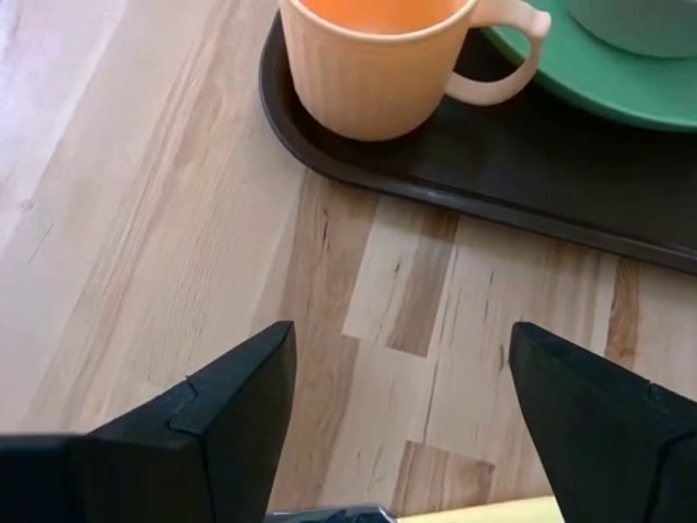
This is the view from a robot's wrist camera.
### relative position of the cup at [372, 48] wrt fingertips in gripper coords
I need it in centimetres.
It needs 1 cm left, 7 cm up and 10 cm forward.

